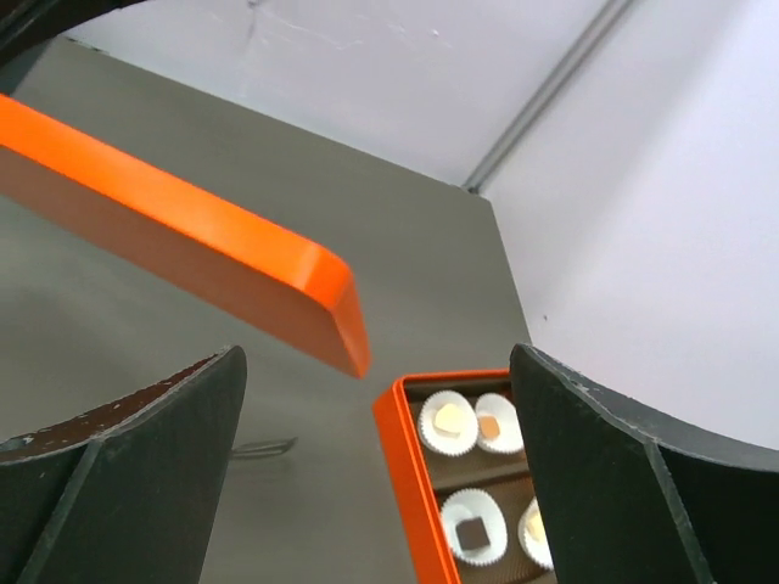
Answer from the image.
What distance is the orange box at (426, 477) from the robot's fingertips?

12.5 inches.

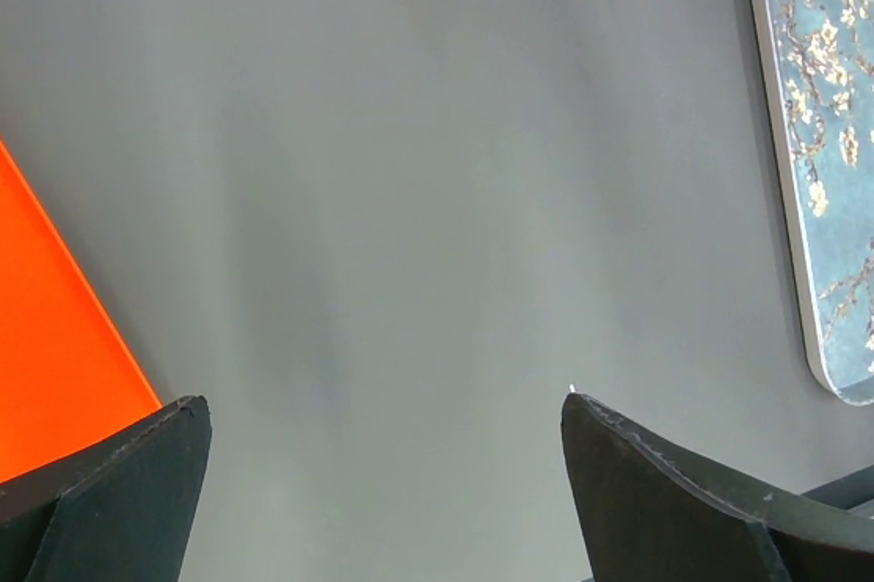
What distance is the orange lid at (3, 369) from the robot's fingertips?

7.6 inches.

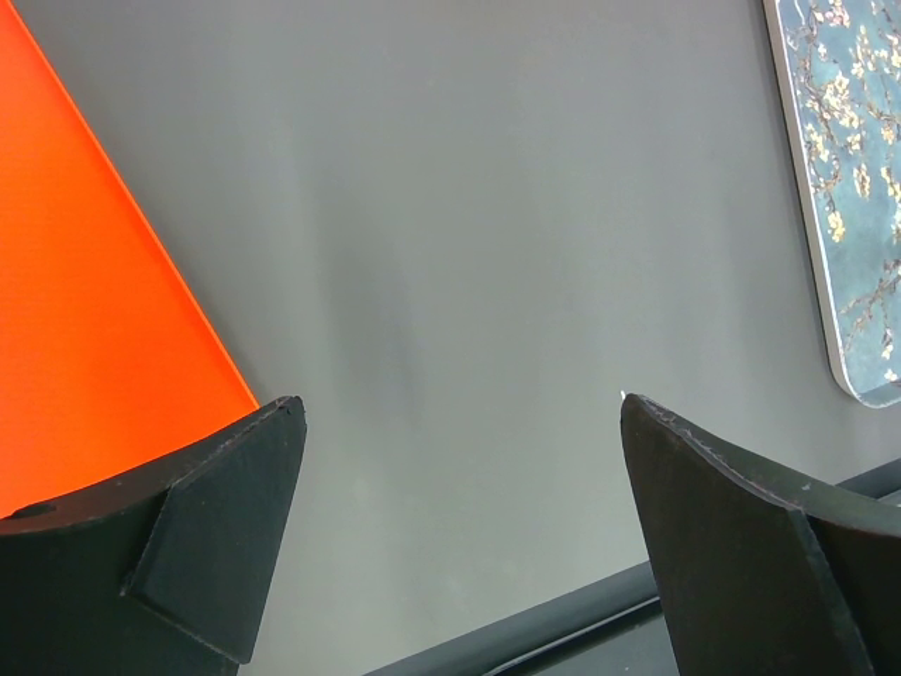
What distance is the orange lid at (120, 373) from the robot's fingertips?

7.9 inches.

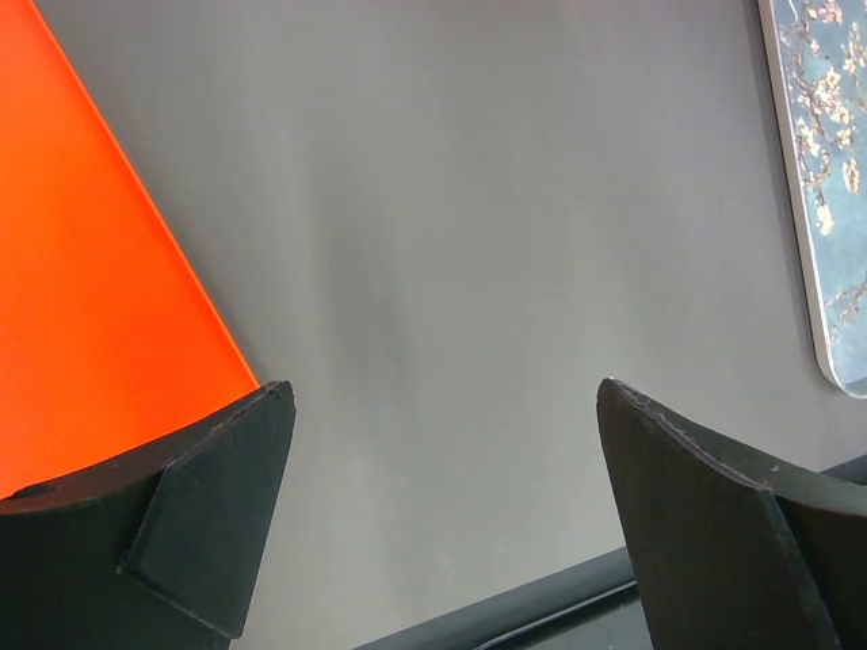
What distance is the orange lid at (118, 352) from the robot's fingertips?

7.7 inches.

